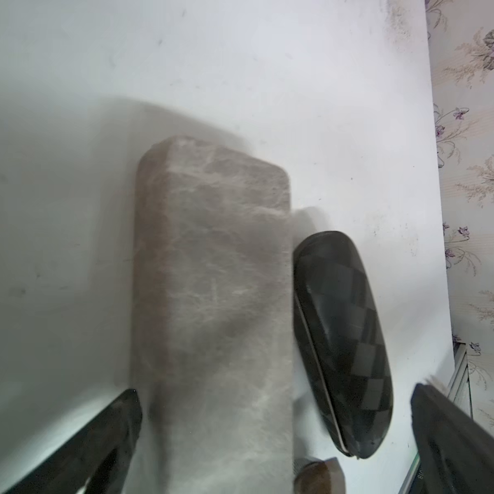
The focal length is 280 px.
Query: Teleop here, how wide is the black checked case near (x=343, y=334) so I can set the jaws? [cm]
Result: Roughly 5.8 centimetres
Query: Distance of the black checked case near (x=343, y=334) from the lens? [cm]
Result: Roughly 17.0 centimetres
Query: How long is the black checked case near (x=343, y=334) in actual size? [cm]
Result: Roughly 15.2 centimetres
